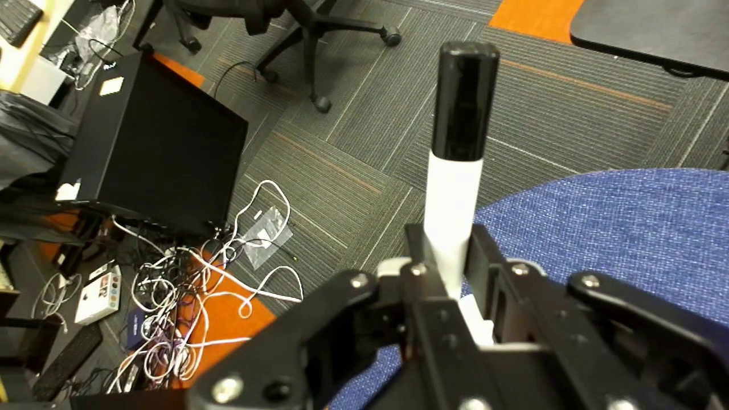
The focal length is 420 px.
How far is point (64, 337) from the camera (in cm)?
166.4
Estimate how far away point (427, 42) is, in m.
1.37
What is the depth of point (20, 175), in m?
1.18
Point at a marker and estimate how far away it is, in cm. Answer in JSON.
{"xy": [469, 58], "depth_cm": 12.1}
